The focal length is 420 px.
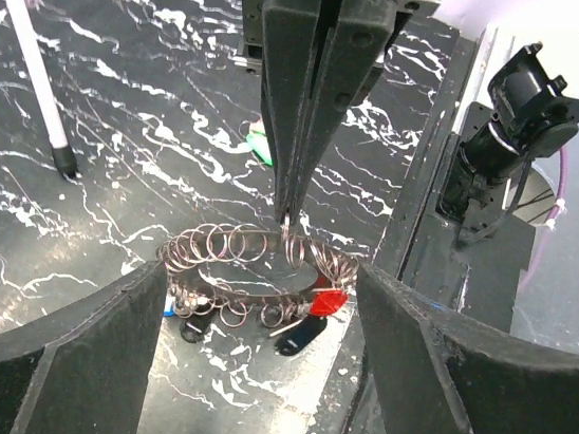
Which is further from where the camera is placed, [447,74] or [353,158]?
[447,74]

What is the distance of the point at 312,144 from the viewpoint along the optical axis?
0.204 metres

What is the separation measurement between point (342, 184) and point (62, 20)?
0.384m

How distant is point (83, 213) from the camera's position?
0.370 m

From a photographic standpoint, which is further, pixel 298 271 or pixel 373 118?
pixel 373 118

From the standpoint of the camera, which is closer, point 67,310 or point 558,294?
point 67,310

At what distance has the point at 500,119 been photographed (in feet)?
1.450

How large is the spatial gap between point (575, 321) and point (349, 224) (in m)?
0.258

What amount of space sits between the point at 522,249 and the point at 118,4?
566 millimetres

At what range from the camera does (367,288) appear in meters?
0.134

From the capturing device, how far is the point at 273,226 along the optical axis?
1.348 ft

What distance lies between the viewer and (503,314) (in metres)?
0.426

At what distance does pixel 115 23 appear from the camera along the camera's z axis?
0.494 meters

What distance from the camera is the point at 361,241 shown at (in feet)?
1.402

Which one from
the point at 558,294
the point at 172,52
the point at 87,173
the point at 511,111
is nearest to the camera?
the point at 87,173

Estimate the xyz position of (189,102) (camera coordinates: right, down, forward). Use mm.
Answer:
(-112, -128, 461)

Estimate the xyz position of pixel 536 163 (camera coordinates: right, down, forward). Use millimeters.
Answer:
(317, -69, 548)

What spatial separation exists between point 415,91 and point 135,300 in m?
0.532

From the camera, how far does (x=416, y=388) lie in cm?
9.1

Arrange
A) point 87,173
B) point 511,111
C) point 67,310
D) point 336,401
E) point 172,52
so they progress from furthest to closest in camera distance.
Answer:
point 172,52, point 511,111, point 87,173, point 336,401, point 67,310

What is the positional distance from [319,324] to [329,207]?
12.6 cm

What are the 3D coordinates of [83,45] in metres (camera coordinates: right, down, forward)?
(-0.238, -0.199, 0.466)

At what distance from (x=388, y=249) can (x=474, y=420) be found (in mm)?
373
